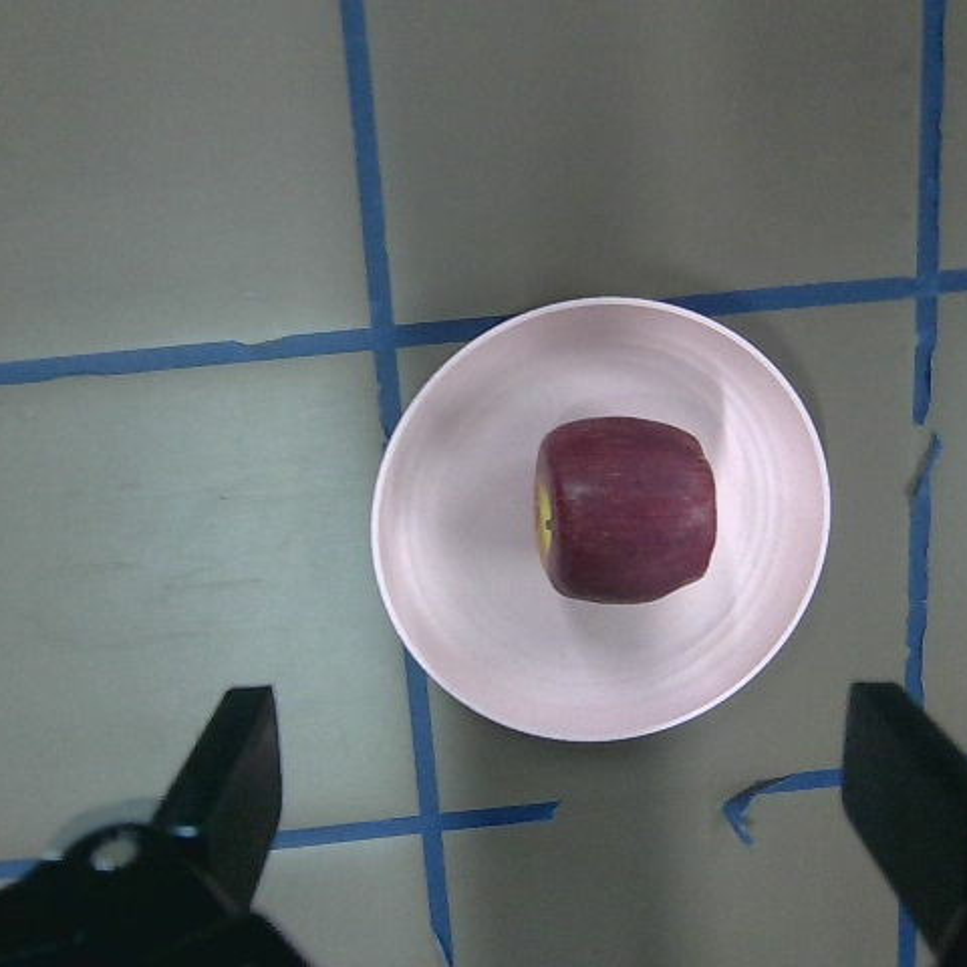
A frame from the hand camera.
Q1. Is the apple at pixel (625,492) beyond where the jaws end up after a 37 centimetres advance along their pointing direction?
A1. No.

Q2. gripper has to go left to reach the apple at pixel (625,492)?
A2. No.

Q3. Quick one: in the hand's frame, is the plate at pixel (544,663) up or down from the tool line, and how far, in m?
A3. down by 0.104

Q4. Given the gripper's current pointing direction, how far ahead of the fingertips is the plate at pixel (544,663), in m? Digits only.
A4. 0.266

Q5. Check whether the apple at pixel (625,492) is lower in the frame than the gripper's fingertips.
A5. No.

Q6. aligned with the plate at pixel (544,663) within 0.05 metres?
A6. No.

